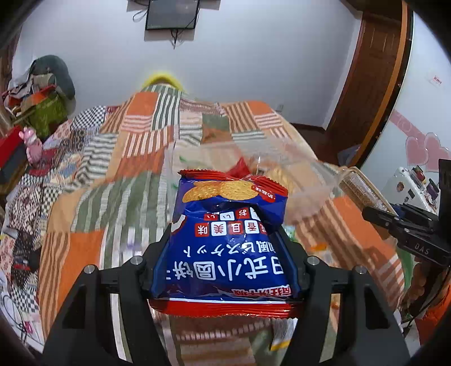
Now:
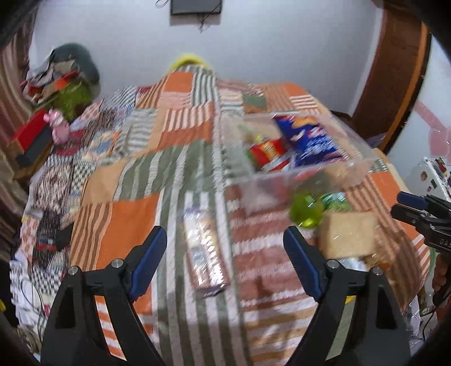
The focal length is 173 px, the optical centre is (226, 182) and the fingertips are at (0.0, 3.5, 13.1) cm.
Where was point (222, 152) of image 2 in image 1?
[169, 185]
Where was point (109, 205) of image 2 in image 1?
[68, 234]
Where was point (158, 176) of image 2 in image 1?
[107, 210]
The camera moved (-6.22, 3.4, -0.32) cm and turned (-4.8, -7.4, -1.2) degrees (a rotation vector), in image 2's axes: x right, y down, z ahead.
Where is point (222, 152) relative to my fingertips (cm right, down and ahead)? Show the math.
Match in image 1: (169, 185)
Lens distortion: too large to triangulate
Depth ≈ 34.0 cm
Right of the camera = (x - centre x) × depth / focal length = (222 - 226) × 34.0 / 173 = -0.8 cm
Down from the camera = (y - centre y) × depth / focal length = (152 - 182) × 34.0 / 173 = -5.9 cm
Offset = (right, down, depth) - fingertips = (-0.8, -5.9, 34.0) - (0.0, 3.5, 13.1) = (-0.8, -9.4, 20.9) cm
If I closed now, would that point be between the fingertips? no
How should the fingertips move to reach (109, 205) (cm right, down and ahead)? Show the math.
Match in image 1: (68, 234)
Lens distortion: too large to triangulate
Depth ≈ 26.5 cm
Right of the camera ≈ -21.5 cm
Down from the camera ≈ 4.2 cm
Offset = (right, down, depth) - fingertips = (-21.5, 4.2, 26.5) - (0.0, 3.5, 13.1) = (-21.5, 0.7, 13.4) cm
If I closed now, would that point be between the fingertips? no
